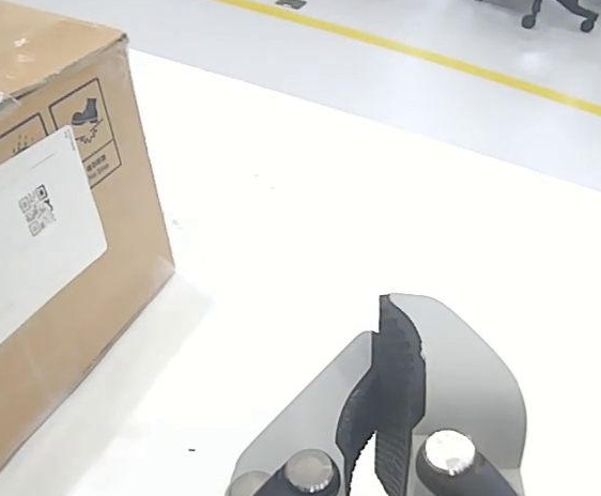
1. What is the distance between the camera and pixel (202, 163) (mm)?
463 mm.
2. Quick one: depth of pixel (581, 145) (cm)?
169.2 cm.
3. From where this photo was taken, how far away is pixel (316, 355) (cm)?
33.0 cm.
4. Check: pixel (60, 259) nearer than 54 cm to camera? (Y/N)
Y.
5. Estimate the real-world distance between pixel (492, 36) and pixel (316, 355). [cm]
229.1 cm.
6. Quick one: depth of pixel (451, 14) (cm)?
237.2 cm.
